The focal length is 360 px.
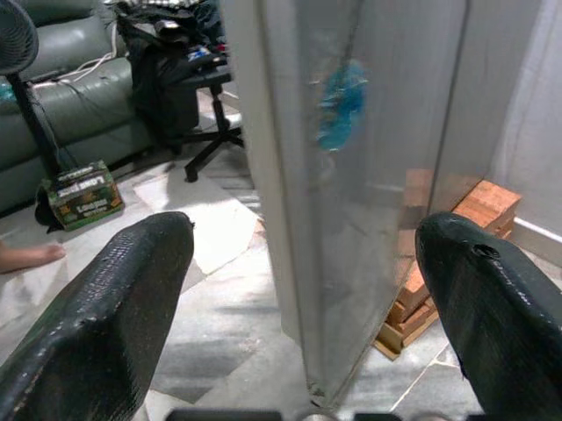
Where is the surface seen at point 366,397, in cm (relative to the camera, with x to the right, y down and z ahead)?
(18.3, 41.0, 77.9)

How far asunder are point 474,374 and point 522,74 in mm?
1017

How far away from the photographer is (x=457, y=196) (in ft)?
2.828

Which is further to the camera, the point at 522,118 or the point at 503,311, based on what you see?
the point at 522,118

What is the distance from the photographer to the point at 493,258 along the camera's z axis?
0.070m

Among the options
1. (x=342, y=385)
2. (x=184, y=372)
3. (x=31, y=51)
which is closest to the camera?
(x=342, y=385)

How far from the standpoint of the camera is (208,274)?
110.5 centimetres

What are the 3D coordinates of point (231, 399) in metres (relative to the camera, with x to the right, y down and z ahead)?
(-0.118, 0.431, 0.812)

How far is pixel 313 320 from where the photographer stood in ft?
1.523

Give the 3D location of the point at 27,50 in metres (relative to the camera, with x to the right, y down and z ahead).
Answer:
(-0.835, -0.527, 1.161)

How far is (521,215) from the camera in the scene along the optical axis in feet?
3.263

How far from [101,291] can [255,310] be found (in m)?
0.957

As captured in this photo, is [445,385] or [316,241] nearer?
[316,241]

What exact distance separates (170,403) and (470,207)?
875 millimetres

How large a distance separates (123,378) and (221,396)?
0.862m

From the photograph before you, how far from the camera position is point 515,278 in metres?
0.065

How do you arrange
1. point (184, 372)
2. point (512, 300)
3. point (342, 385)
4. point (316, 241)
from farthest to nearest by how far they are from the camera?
1. point (184, 372)
2. point (342, 385)
3. point (316, 241)
4. point (512, 300)

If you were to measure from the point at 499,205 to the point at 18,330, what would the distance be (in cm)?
137.4

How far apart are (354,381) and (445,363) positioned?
0.702 feet

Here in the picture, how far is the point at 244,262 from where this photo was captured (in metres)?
1.124

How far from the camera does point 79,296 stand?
6.0cm

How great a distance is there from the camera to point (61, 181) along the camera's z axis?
1.368 metres

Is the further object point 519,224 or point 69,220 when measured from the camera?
point 69,220
